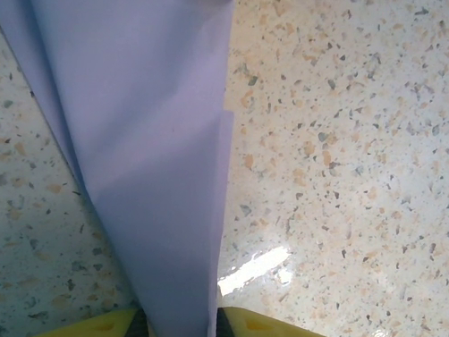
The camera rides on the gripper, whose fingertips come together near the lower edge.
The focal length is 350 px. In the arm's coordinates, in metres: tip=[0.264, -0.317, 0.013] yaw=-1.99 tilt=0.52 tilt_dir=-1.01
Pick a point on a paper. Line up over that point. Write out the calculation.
Paper: pixel (122, 60)
Spot straight below the gripper: (175, 319)
Gap right in the image ≈ -0.015 m
Gap up in the image ≈ 0.068 m
Image right, in the arm's axes = (cos(yaw), sin(yaw)) = (cos(-1.99), sin(-1.99)) = (-0.407, -0.913)
Image up, in the arm's axes = (-sin(yaw), cos(yaw)) = (0.913, -0.407)
Move = gap right * image right + gap up * image up = -0.015 * (-0.407, -0.913) + 0.068 * (0.913, -0.407) = (0.068, -0.014) m
New position = tip + move = (0.264, -0.317) + (0.068, -0.014) = (0.332, -0.331) m
Distance to move = sqrt(0.068^2 + (-0.014)^2) = 0.069 m
Lined up to begin with (within 0.02 m)? 0.069 >= 0.02, so no
